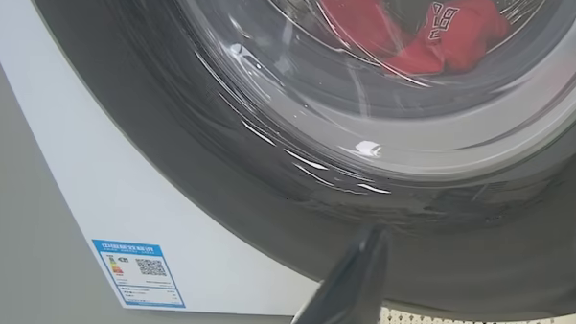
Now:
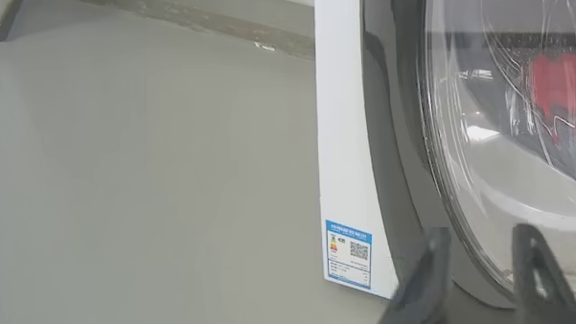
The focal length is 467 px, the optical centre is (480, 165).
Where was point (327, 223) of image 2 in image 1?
[96, 244]
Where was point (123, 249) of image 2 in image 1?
out of view
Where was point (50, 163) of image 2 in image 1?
out of view
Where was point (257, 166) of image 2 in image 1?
[22, 179]
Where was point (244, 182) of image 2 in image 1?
[6, 204]
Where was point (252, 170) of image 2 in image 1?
[16, 186]
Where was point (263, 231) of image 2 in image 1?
[36, 263]
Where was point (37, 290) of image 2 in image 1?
out of view
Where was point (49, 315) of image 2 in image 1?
out of view
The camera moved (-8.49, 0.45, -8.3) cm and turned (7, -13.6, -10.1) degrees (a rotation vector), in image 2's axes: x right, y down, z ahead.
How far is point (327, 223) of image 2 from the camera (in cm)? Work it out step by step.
Same point in image 1: (96, 244)
Lens distortion: too large to triangulate
Depth by eye ≈ 63.2 cm
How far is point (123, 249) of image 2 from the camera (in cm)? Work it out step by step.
Same point in image 1: out of view, so can't triangulate
Depth by eye ≈ 70.4 cm
